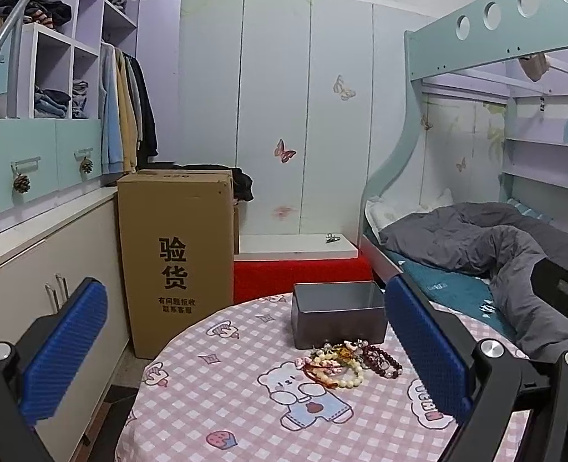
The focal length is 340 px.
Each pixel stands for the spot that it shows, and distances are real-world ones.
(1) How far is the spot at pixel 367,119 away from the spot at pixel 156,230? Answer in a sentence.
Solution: The direct distance between the spot at pixel 367,119 and the spot at pixel 156,230 works out to 1.368 m.
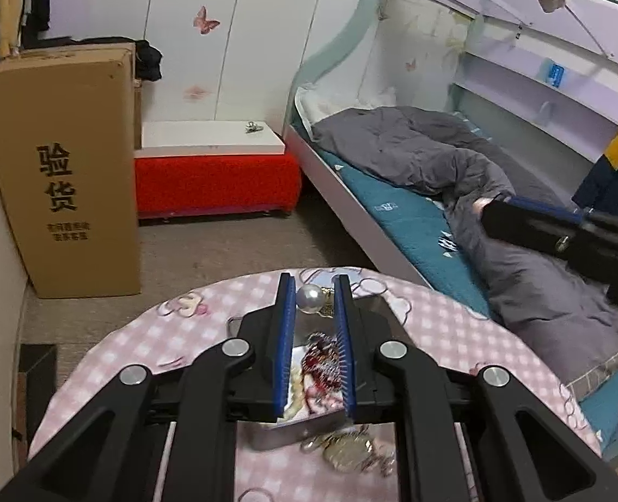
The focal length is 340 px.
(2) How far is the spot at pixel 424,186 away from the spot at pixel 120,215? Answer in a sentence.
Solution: The direct distance between the spot at pixel 424,186 and the spot at pixel 120,215 works out to 1.093 m.
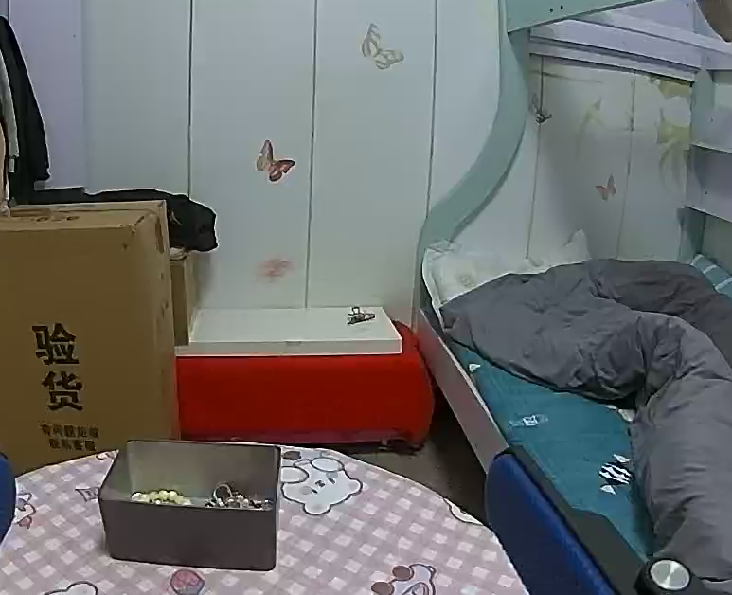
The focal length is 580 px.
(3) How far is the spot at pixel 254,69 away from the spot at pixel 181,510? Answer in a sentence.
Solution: The direct distance between the spot at pixel 254,69 and the spot at pixel 181,510 works out to 1.600 m.
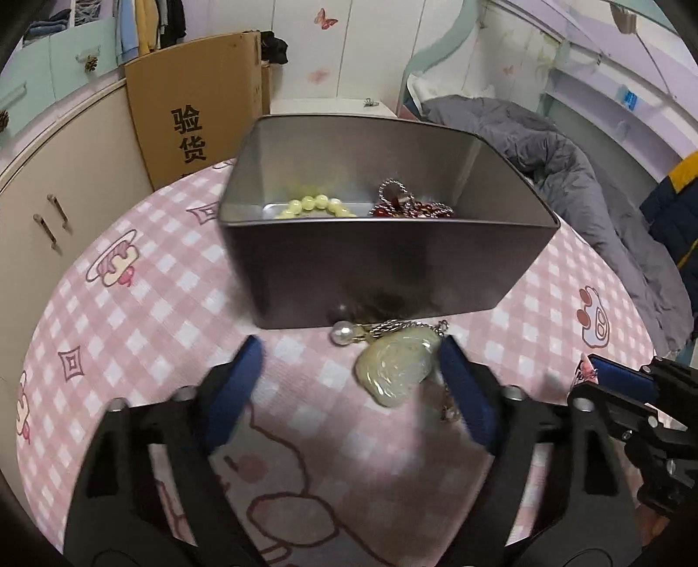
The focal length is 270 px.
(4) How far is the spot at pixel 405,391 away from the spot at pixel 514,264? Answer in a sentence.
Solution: The direct distance between the spot at pixel 405,391 and the spot at pixel 514,264 works out to 0.077 m.
